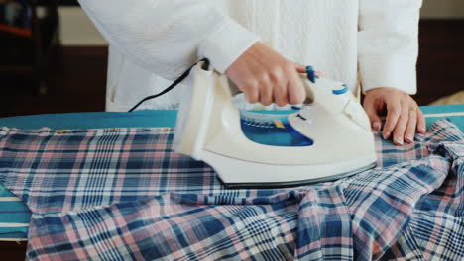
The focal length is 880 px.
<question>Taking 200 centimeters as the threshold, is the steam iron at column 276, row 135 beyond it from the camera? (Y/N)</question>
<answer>N</answer>
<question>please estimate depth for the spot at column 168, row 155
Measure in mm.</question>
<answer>1266 millimeters</answer>
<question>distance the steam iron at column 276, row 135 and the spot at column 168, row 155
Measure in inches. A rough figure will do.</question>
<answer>6 inches</answer>
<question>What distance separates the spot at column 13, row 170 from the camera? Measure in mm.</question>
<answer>1225 millimeters</answer>
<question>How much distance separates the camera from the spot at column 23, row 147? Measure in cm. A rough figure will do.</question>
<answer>128 centimeters</answer>
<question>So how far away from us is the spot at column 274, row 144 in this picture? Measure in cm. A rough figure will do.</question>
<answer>122 centimeters</answer>
